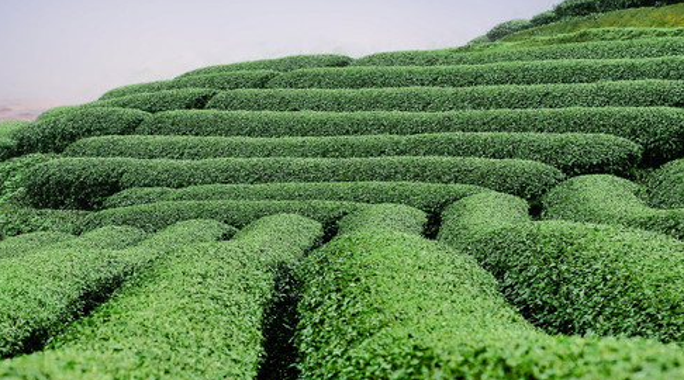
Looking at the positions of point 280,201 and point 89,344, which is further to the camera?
point 280,201

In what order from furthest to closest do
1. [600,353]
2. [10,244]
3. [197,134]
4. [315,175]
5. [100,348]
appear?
[197,134], [315,175], [10,244], [100,348], [600,353]

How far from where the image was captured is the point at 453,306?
12.1m

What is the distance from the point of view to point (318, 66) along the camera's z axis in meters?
50.0

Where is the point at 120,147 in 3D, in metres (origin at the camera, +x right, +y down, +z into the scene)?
(-13.32, -2.58, 36.19)

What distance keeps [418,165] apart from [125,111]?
21541 mm

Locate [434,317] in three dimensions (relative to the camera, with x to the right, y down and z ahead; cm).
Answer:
(154, 219, 1103)

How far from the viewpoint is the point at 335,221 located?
2665cm

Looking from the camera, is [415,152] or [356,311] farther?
[415,152]

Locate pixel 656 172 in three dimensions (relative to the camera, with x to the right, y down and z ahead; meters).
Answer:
(13.60, -0.77, 29.34)

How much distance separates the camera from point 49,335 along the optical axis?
13310mm

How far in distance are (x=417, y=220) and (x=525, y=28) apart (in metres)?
57.8

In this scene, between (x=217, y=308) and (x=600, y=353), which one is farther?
(x=217, y=308)

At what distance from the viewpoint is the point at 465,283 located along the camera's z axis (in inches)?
562

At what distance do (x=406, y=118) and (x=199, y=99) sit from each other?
16.3 meters

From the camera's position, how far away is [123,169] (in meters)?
33.1

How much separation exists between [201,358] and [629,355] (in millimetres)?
6170

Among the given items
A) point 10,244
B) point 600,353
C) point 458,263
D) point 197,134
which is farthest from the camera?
point 197,134

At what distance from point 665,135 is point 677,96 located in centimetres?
380

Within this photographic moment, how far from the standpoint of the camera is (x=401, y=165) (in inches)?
1199

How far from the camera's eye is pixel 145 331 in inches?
410

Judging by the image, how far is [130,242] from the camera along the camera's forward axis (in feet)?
84.6

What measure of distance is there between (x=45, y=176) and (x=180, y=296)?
990 inches
